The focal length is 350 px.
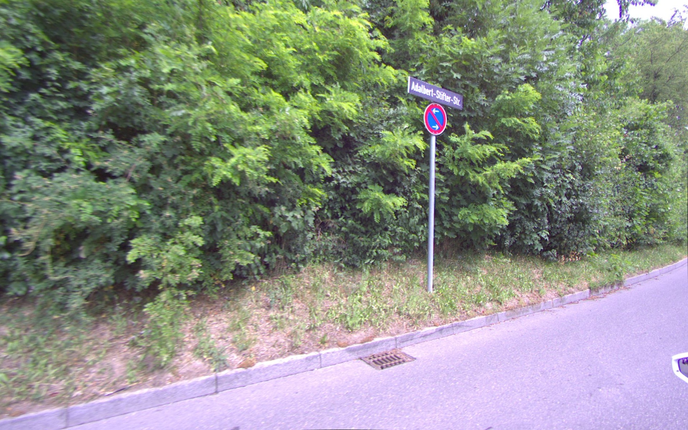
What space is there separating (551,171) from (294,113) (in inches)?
235

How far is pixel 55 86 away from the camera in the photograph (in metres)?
3.02

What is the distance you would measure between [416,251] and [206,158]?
3771 mm

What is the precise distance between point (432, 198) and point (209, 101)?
3.78 metres

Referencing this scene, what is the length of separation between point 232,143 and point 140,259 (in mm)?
1439

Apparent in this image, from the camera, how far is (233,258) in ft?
11.6

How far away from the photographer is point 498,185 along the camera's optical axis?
614 cm

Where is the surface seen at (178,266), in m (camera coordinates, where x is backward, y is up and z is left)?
(-3.34, -0.44, 1.59)

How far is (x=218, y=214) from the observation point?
11.2 ft

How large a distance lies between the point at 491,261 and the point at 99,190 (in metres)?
6.02

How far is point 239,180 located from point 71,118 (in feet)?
5.18

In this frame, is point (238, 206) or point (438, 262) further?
point (438, 262)

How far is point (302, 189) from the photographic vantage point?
15.1 feet

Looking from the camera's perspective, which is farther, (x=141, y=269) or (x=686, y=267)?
(x=686, y=267)

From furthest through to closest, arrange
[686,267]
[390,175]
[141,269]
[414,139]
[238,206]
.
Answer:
1. [686,267]
2. [390,175]
3. [414,139]
4. [238,206]
5. [141,269]

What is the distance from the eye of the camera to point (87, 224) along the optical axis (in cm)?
284

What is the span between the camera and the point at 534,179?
678cm

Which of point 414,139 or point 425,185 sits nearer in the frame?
point 414,139

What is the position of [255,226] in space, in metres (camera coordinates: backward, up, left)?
(-4.22, -0.11, 1.09)

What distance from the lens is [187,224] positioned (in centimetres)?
323

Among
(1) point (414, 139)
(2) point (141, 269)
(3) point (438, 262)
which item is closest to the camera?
(2) point (141, 269)

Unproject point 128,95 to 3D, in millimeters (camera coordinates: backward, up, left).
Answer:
(-2909, 970, 1797)

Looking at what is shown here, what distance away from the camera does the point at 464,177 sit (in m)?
5.69
